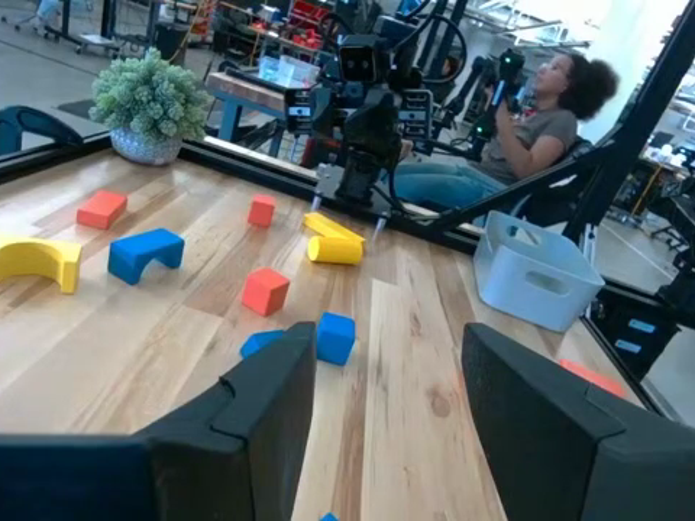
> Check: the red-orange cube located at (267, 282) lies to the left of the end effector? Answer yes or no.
Yes
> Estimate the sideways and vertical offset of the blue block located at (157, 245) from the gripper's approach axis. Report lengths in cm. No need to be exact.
Left 19 cm, then down 7 cm
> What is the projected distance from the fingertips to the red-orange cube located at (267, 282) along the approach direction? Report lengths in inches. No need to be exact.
12 in
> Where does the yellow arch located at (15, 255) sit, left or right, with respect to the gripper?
Left
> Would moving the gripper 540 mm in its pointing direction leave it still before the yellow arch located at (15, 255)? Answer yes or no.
No
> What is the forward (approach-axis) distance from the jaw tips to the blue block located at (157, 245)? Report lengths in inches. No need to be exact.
12 in
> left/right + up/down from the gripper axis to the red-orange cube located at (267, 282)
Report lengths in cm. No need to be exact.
Left 9 cm, then down 11 cm
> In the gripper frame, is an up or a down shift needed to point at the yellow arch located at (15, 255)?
Down
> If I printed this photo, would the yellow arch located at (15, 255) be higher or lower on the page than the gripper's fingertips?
Higher
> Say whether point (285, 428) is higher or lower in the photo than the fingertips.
Lower
